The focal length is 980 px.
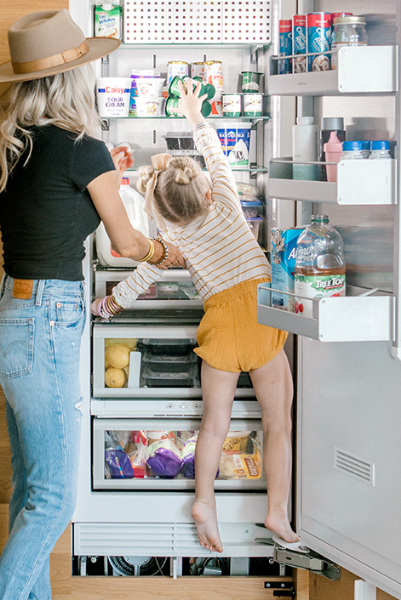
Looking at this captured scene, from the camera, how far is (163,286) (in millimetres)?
2693

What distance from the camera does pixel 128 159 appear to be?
101 inches

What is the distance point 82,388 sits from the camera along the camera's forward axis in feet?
8.57

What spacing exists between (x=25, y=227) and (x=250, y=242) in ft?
1.99

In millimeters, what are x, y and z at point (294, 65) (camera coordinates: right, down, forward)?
(216, -544, 2249)

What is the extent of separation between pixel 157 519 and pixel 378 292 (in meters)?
0.91

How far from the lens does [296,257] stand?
227 centimetres

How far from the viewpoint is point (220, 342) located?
251 centimetres

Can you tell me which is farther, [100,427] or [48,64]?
[100,427]

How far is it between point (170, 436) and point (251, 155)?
0.80m

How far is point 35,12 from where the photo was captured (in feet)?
7.51

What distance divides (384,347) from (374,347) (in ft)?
0.10

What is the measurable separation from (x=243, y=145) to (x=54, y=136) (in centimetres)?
68

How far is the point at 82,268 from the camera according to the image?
2.35 metres

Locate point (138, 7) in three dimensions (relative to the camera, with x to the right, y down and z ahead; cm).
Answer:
(-16, -77, 252)

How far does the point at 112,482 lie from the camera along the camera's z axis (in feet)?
8.73

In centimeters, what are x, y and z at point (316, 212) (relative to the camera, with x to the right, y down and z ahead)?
(28, -22, 243)

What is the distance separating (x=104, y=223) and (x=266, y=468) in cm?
84

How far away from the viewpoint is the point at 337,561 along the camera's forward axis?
2465 millimetres

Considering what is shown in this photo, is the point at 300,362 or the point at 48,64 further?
the point at 300,362
